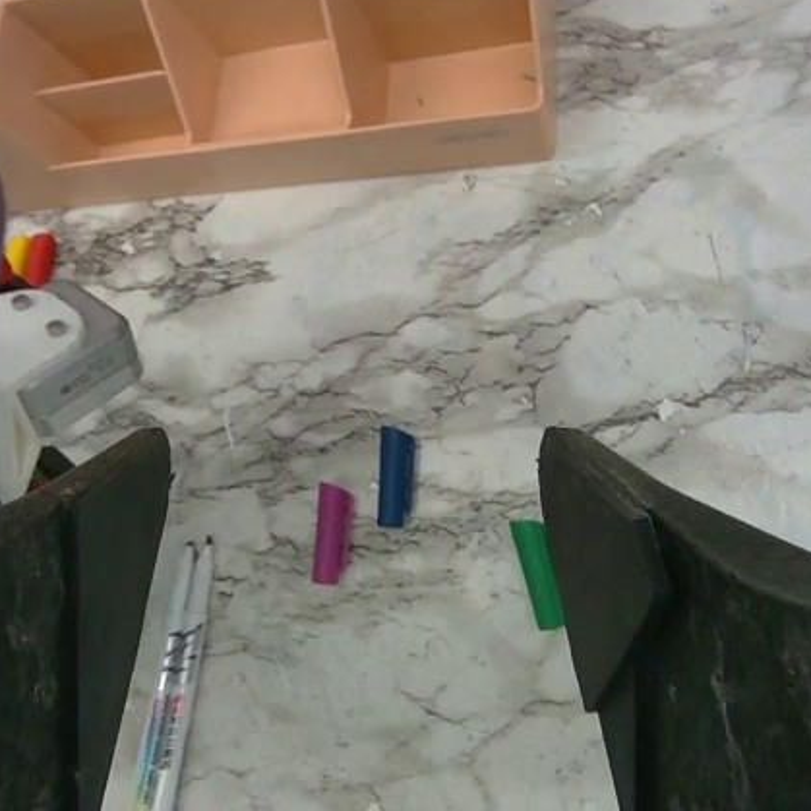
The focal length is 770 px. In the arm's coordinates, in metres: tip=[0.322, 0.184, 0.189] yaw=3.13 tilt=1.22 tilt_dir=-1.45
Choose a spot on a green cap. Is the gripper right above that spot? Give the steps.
Green cap: at (529, 535)
Where the gripper would land: (515, 520)
Offset right in the image ≈ 0.005 m
Offset up in the image ≈ -0.006 m
Image right, in the arm's axes = (cos(yaw), sin(yaw)) = (cos(3.13), sin(3.13)) = (-1.000, 0.012)
Image up, in the arm's axes = (-sin(yaw), cos(yaw)) = (-0.012, -1.000)
Move = offset right × image right + offset up × image up = 0.005 × (-1.000, 0.012) + (-0.006) × (-0.012, -1.000) = (-0.005, 0.006) m
Target = tip + move = (0.322, 0.184) + (-0.005, 0.006) = (0.317, 0.190) m
Distance to move = √((-0.005)² + 0.006²) = 0.008 m
Lined up (within 0.02 m)? 0.008 < 0.02, so yes
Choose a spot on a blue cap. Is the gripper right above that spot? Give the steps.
Blue cap: at (395, 477)
Where the gripper would land: (515, 520)
Offset right in the image ≈ -0.047 m
Offset up in the image ≈ 0.019 m
Image right, in the arm's axes = (cos(yaw), sin(yaw)) = (cos(3.13), sin(3.13)) = (-1.000, 0.012)
Image up, in the arm's axes = (-sin(yaw), cos(yaw)) = (-0.012, -1.000)
Move = offset right × image right + offset up × image up = -0.047 × (-1.000, 0.012) + 0.019 × (-0.012, -1.000) = (0.047, -0.020) m
Target = tip + move = (0.322, 0.184) + (0.047, -0.020) = (0.369, 0.164) m
Distance to move = √(0.047² + (-0.020)²) = 0.051 m
Lined up (within 0.02 m)? 0.051 ≥ 0.02, so no
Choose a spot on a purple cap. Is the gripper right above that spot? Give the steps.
Purple cap: at (335, 502)
Where the gripper would land: (515, 520)
Offset right in the image ≈ -0.075 m
Offset up in the image ≈ 0.011 m
Image right, in the arm's axes = (cos(yaw), sin(yaw)) = (cos(3.13), sin(3.13)) = (-1.000, 0.012)
Image up, in the arm's axes = (-sin(yaw), cos(yaw)) = (-0.012, -1.000)
Move = offset right × image right + offset up × image up = -0.075 × (-1.000, 0.012) + 0.011 × (-0.012, -1.000) = (0.075, -0.012) m
Target = tip + move = (0.322, 0.184) + (0.075, -0.012) = (0.397, 0.172) m
Distance to move = √(0.075² + (-0.012)²) = 0.076 m
Lined up (within 0.02 m)? 0.076 ≥ 0.02, so no
